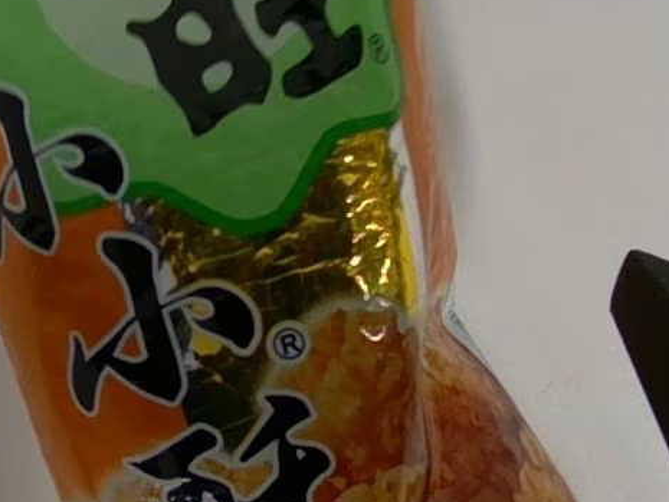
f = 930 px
farther from lens, pixel <98, 212> or pixel <439, 307> = pixel <439, 307>
the cookie near <223, 341> depth from viewpoint = 12 cm
pixel <327, 478> depth from viewpoint = 12 cm
lens-to-pixel <571, 452> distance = 18 cm
pixel <440, 420> depth (from camera) = 14 cm
